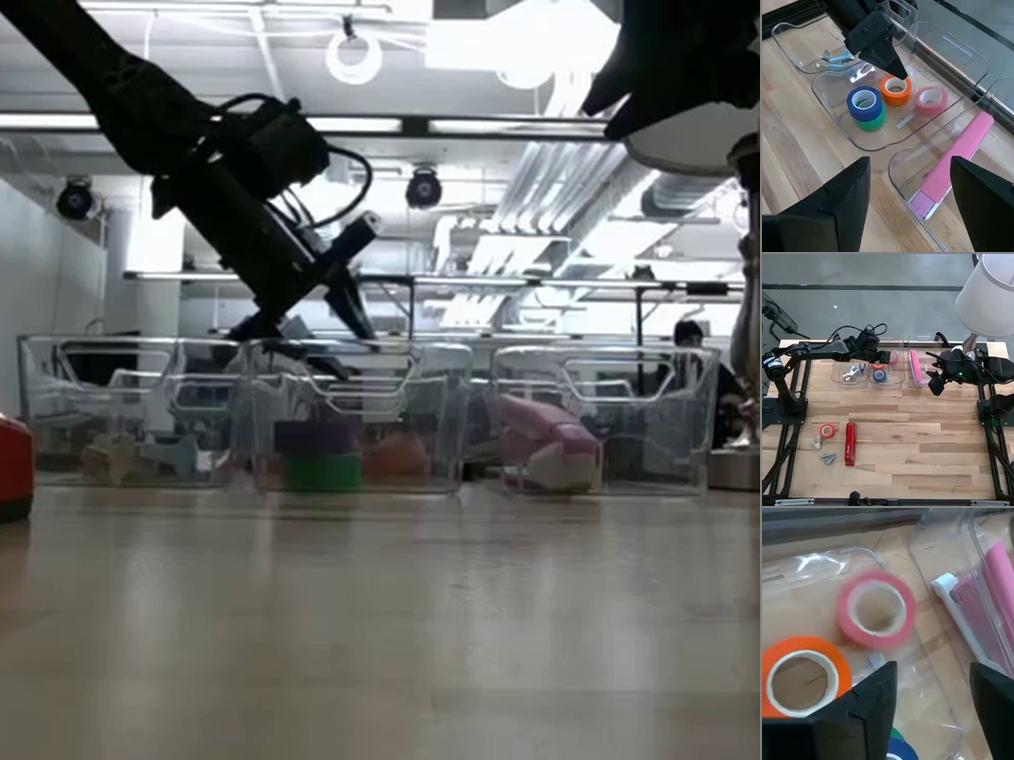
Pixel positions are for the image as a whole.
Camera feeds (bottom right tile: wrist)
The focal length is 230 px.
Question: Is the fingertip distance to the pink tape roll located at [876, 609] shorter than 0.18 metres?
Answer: yes

